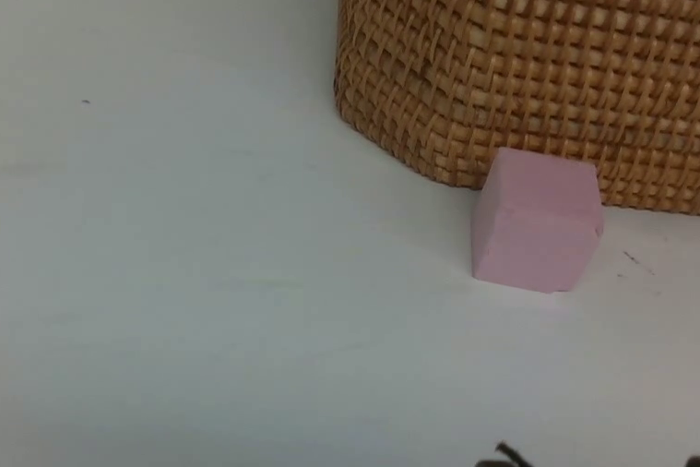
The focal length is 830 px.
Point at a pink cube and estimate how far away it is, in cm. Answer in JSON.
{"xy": [538, 212], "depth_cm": 28.0}
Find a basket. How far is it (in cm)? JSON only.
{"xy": [673, 74], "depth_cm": 29.3}
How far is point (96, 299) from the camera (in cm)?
28.2
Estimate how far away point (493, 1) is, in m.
0.28
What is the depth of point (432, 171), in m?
0.34
